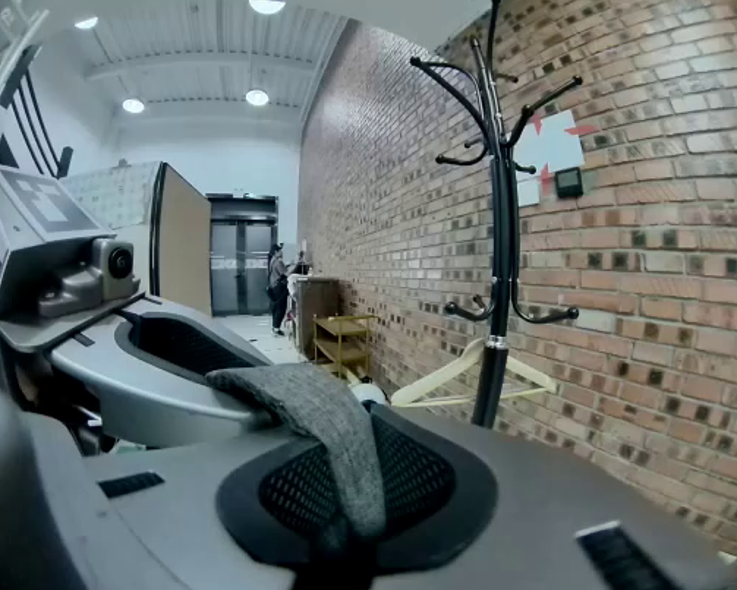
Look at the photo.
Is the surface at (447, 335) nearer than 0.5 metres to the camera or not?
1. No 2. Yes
1
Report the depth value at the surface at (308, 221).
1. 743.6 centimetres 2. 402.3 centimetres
2
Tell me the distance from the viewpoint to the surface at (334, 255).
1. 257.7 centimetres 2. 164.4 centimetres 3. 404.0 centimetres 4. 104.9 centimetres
1
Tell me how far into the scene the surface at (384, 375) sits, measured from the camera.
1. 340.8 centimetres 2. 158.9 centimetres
2
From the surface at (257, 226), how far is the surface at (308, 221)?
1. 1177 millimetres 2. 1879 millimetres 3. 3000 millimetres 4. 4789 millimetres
2
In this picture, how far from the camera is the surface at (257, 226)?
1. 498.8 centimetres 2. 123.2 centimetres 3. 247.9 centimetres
1
